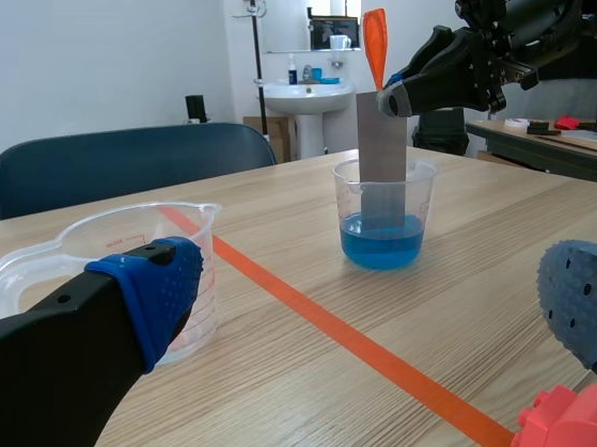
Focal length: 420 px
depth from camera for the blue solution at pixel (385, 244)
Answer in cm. 37.0cm
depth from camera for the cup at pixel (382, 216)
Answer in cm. 35.5cm
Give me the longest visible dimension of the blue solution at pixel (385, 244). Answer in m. 0.073m
